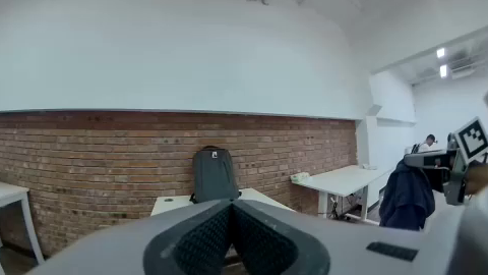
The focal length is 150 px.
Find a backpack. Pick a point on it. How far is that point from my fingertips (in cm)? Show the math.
Where the fingertips would meet: at (236, 196), depth: about 11.0 cm
Backpack: at (215, 177), depth: about 97.9 cm
Ahead = object depth - fingertip depth = 97.9 - 11.0 = 86.9 cm
Right of the fingertips: about -8.1 cm
Down from the fingertips: about 28.7 cm
Total distance = sqrt(ahead^2 + right^2 + down^2) = sqrt(86.9^2 + (-8.1)^2 + 28.7^2) = 91.9 cm
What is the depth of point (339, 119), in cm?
178.7
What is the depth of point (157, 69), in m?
1.044
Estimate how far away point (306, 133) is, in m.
1.570
